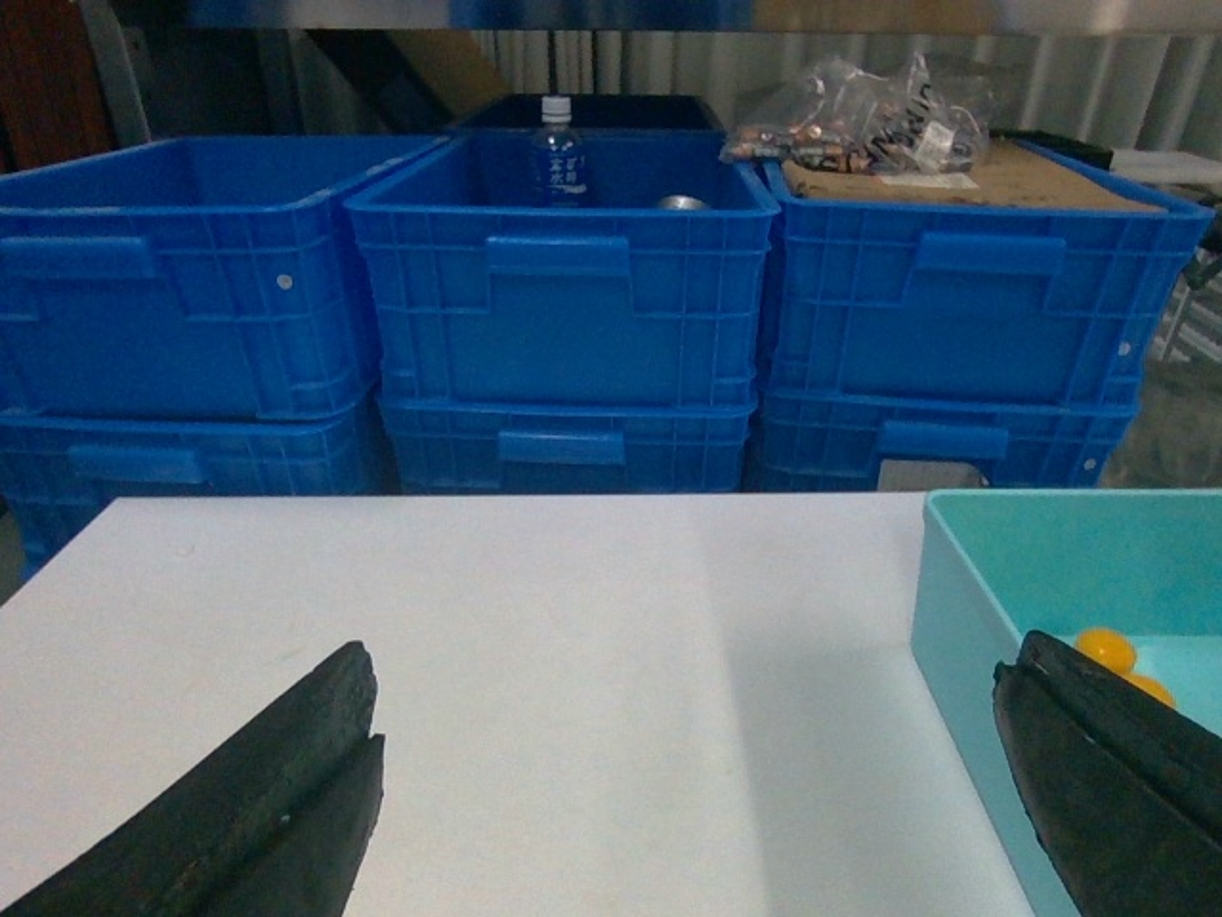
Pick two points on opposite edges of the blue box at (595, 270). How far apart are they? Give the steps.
True span ≈ 29.2 cm
Opposite edges: (369, 270), (760, 270)
Apparent span = 760 − 369 = 391 px
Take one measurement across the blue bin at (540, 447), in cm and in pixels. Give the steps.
True span ≈ 29.6 cm
Opposite edges: (393, 446), (743, 450)
Apparent span = √((743 − 393)² + (450 − 446)²) = 350 px
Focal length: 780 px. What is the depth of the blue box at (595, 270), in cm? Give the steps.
Depth = focal length × true span / apparent span = 780 × 29.2 / 391 = 58.3 cm
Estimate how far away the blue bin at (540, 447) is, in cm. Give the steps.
Depth = focal length × true span / apparent span = 780 × 29.6 / 350 = 66.0 cm
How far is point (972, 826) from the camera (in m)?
0.357
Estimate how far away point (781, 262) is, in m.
0.620
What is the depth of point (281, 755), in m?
0.079
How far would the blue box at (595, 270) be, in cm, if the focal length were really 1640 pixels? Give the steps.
Depth = focal length × true span / apparent span = 1640 × 29.2 / 391 = 122.5 cm
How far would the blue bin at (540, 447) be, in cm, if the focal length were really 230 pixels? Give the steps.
Depth = focal length × true span / apparent span = 230 × 29.6 / 350 = 19.5 cm
